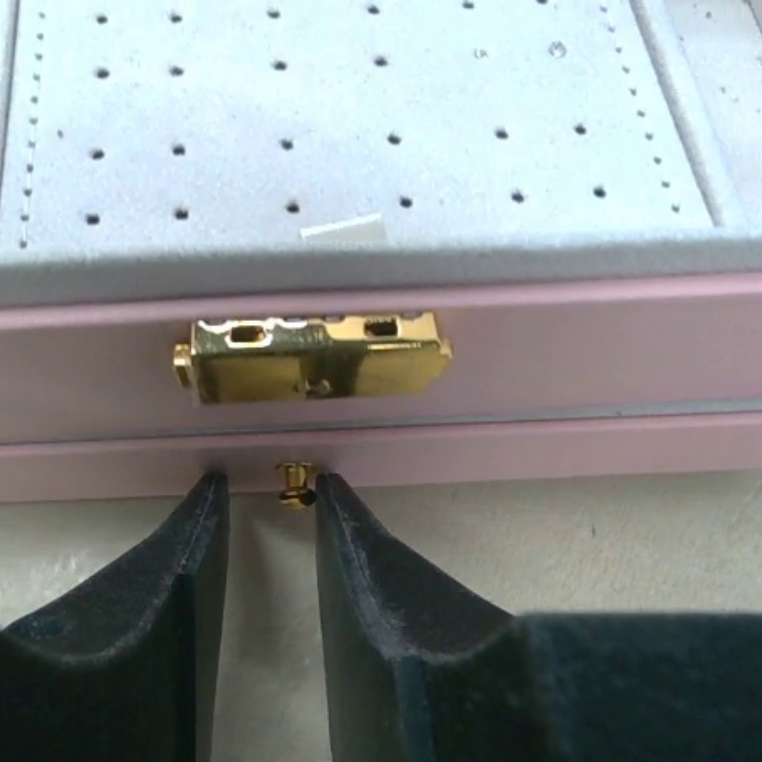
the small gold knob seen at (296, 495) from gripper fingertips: 0.7 cm
